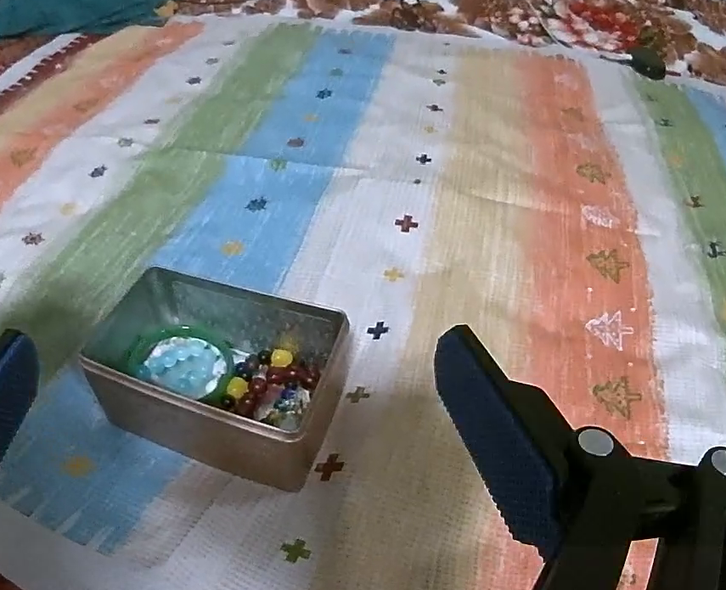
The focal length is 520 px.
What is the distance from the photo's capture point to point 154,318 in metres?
0.352

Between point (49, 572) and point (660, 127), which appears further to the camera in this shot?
point (660, 127)

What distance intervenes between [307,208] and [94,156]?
0.264 metres

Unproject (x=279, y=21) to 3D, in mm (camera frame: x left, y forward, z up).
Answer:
(131, 807, 470)

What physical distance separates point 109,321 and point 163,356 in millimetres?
60

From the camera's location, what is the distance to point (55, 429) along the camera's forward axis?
30.0cm

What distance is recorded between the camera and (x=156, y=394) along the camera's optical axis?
0.875 ft

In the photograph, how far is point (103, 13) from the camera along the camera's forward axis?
0.800 m

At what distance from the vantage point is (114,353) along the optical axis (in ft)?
1.025

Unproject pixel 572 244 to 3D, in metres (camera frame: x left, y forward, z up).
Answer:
(-0.195, 0.454, 0.038)

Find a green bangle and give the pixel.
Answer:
(184, 337)

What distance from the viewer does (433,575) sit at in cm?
26.2

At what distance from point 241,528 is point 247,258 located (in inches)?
9.23

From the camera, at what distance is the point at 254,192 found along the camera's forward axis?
493 mm

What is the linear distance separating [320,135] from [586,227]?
12.04 inches

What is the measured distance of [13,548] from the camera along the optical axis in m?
0.229

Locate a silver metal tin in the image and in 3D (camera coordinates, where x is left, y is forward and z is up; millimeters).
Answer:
[193, 419], at (88, 268, -70)

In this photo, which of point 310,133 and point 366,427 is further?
point 310,133

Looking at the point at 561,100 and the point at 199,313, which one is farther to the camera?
the point at 561,100
